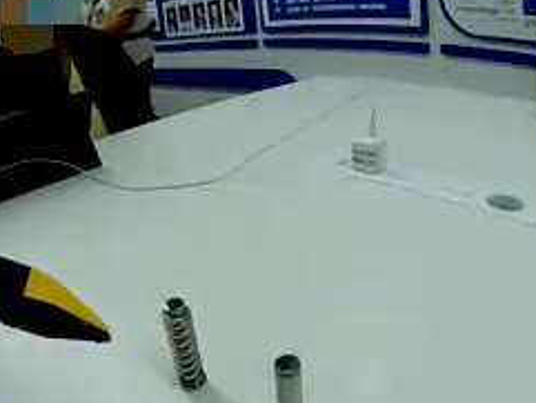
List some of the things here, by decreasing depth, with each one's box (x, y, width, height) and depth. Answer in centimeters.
1. white power adapter: [351, 109, 36, 65], 52.0 cm
2. metal spring: [162, 298, 45, 94], 24.0 cm

